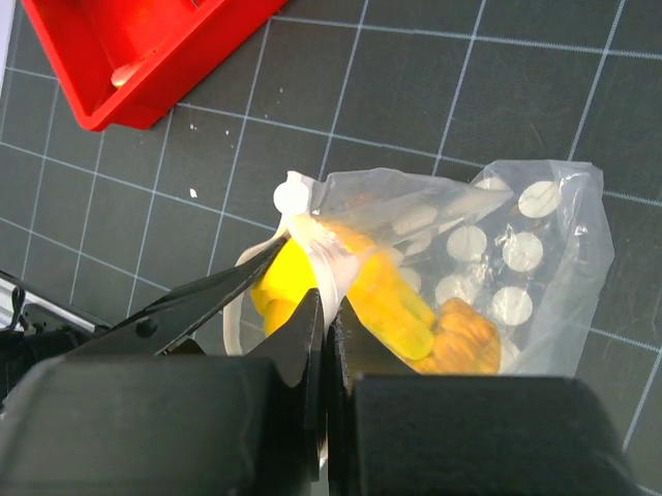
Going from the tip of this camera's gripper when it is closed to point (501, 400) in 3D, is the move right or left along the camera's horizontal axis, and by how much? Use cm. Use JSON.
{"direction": "right", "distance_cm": 1.6}

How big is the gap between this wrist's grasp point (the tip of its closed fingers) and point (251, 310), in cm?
30.3

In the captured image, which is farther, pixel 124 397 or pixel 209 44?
pixel 209 44

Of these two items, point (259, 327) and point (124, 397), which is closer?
point (124, 397)

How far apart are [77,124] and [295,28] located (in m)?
0.331

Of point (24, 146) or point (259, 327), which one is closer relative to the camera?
point (259, 327)

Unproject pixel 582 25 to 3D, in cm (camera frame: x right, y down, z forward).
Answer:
(20.3, -18.0, 32.5)

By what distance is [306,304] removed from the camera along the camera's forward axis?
121 mm

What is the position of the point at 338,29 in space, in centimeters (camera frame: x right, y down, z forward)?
(0.6, -21.7, 40.0)

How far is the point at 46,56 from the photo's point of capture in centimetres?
55.5

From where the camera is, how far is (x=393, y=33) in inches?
14.99

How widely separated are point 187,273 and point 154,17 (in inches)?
12.12

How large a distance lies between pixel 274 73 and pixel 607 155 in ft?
1.051

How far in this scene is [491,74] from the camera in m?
0.350

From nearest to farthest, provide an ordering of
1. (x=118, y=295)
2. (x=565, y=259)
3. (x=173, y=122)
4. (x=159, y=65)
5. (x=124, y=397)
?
(x=124, y=397) → (x=565, y=259) → (x=159, y=65) → (x=173, y=122) → (x=118, y=295)

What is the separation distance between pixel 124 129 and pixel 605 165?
0.520 meters

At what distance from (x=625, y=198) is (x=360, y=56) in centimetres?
26.3

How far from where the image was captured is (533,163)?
0.337 meters

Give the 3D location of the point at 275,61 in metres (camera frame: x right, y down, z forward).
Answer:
(-0.060, -0.197, 0.426)

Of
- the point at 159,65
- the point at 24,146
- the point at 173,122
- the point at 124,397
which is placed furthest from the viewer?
the point at 24,146

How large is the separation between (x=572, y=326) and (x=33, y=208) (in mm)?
677

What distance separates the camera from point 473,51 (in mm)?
355

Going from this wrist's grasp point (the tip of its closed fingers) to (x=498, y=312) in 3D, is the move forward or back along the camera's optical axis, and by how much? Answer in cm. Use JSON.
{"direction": "forward", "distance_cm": 17.0}

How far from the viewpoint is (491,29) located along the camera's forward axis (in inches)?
13.76

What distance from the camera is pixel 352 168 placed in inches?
15.64

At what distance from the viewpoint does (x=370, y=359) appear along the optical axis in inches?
3.24

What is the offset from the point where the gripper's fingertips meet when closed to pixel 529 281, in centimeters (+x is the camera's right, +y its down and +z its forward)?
(15.9, 0.9, 17.0)
